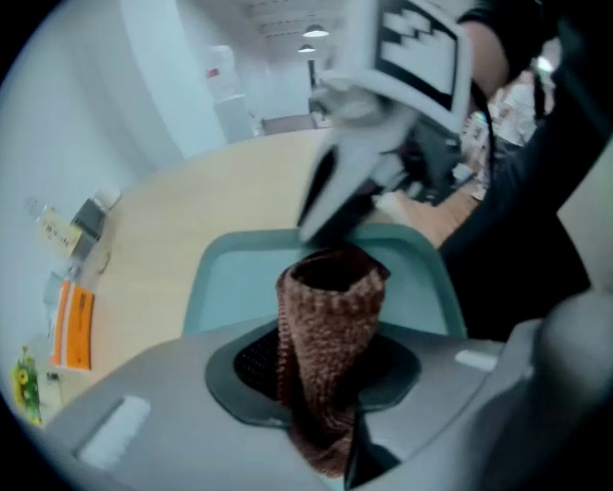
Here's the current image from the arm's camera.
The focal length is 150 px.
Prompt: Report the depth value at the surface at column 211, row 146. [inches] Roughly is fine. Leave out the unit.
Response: 36

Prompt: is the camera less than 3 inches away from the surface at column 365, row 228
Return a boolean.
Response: False

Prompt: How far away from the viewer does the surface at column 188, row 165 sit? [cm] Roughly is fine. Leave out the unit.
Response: 32

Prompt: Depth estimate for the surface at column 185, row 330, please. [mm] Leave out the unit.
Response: 104

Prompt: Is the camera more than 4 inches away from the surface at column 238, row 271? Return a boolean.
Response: True

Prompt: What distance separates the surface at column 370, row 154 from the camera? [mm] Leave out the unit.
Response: 72

